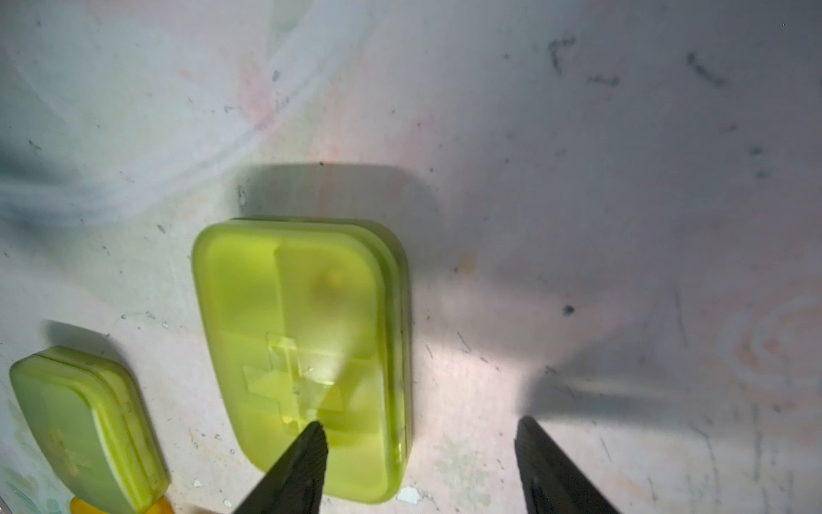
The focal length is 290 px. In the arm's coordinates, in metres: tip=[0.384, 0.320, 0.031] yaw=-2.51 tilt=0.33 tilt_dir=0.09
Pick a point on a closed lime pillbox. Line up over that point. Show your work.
Closed lime pillbox: pixel (302, 356)
Spot straight below the gripper: (427, 394)
Offset right in the image ≈ -0.036 m
Offset up in the image ≈ 0.022 m
Image right, in the arm's axes = (cos(yaw), sin(yaw)) = (cos(-2.51), sin(-2.51)) = (-0.807, -0.590)
Image up, in the arm's axes = (-sin(yaw), cos(yaw)) = (0.590, -0.807)
Move = offset right * image right + offset up * image up = -0.036 * (-0.807, -0.590) + 0.022 * (0.590, -0.807) = (0.042, 0.003) m
Goal = tip + move = (0.384, 0.320) + (0.042, 0.003) = (0.426, 0.323) m
Distance to move = sqrt(0.042^2 + 0.003^2) = 0.042 m
Lined up to begin with (within 0.02 m)? 0.042 >= 0.02, so no
